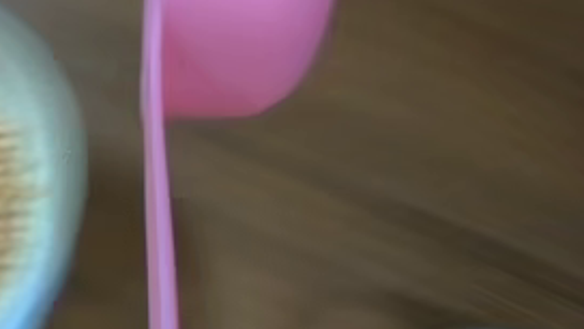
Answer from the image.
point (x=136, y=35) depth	38.7 centimeters
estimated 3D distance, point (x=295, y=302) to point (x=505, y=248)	11.7 centimeters
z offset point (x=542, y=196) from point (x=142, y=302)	6.2 centimeters
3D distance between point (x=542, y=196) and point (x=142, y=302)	22.3 centimeters
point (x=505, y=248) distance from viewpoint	38.8 centimeters
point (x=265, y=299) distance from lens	35.4 centimeters
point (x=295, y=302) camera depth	35.7 centimeters
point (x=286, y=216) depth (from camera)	37.0 centimeters
